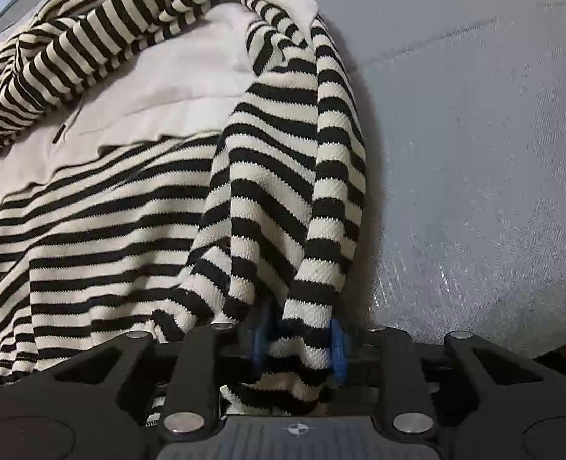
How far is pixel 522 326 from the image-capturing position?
0.143 meters

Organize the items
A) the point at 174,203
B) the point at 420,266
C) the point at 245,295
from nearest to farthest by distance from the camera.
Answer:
the point at 245,295, the point at 420,266, the point at 174,203

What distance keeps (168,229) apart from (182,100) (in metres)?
0.097

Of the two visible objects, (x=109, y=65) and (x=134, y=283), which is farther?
(x=109, y=65)

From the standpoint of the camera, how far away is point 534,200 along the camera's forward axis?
0.156m

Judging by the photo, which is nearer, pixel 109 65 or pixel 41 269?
pixel 41 269

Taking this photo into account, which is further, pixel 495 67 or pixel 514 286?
pixel 495 67

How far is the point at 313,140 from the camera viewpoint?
15.7 cm

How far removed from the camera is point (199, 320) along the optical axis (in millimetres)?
137

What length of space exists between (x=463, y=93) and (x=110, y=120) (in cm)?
24.2

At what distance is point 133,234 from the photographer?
0.197 m

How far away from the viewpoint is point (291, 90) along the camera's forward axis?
6.63 inches

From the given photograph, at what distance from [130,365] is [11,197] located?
29.0cm

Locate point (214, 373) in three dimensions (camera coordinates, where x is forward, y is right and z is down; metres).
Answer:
(0.075, -0.014, 0.029)

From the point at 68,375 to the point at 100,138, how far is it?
23.3cm

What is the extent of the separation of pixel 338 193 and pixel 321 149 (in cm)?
2.0

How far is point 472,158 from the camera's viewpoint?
0.568 ft

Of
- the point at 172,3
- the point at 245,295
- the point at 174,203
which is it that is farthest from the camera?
the point at 172,3

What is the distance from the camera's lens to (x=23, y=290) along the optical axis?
22.1cm

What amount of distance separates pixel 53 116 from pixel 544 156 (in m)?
0.376

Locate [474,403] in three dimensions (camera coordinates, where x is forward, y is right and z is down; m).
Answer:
(0.061, 0.035, 0.032)

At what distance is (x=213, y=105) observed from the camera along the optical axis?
0.226m

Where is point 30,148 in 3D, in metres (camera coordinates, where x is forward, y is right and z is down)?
(0.306, -0.238, -0.074)
